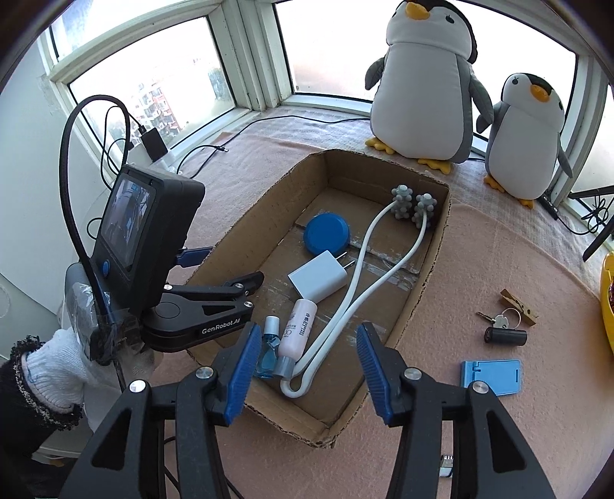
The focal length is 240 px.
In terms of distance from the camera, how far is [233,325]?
0.163m

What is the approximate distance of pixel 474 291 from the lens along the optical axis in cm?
20.8

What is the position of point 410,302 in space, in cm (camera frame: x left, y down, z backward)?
(-8.5, 2.9, -18.5)

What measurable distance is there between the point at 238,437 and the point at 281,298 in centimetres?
14.6

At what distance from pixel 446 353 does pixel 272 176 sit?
33.2cm

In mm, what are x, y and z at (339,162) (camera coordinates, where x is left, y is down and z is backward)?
(-38, -129, -272)

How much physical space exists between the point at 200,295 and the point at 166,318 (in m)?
0.042

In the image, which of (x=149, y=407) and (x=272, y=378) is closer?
(x=149, y=407)

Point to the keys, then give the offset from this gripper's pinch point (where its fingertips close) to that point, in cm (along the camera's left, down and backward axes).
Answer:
[495, 319], offset (-19.3, 1.8, -5.6)

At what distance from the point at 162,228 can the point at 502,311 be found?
0.304m

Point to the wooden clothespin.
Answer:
(518, 308)

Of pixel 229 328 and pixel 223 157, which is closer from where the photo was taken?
pixel 229 328

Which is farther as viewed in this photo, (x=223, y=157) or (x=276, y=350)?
(x=223, y=157)

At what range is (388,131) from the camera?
319 mm

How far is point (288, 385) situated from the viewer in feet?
0.577

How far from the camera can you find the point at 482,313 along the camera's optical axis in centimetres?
19.4

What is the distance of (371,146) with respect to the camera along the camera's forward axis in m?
0.364

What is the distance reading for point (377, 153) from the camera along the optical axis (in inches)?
13.88

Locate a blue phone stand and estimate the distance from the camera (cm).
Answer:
(491, 376), 15.6 cm

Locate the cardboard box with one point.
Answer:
(434, 246)

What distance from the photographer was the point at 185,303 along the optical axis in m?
0.145
